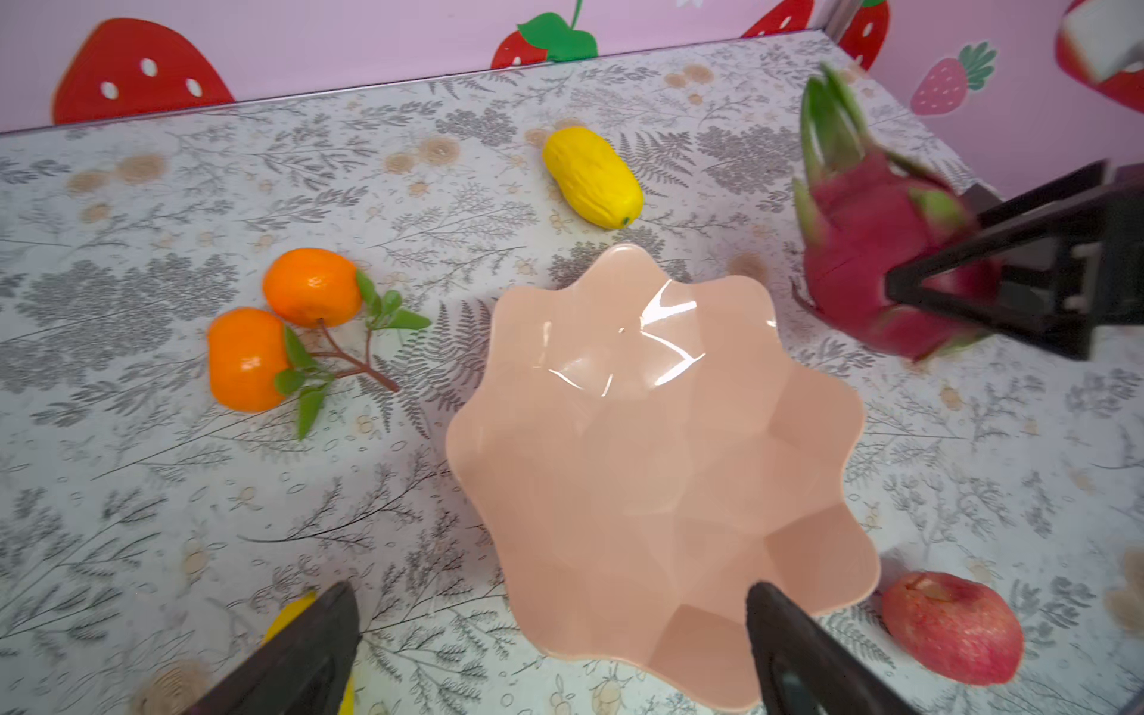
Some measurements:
Which is horizontally closer to the left edge of the image, the yellow fruit located at [597, 182] or the dragon fruit located at [879, 212]? the yellow fruit
Moving a pointer rightward across the image, is the dragon fruit located at [879, 212] reached after the yellow fruit located at [597, 182]? yes
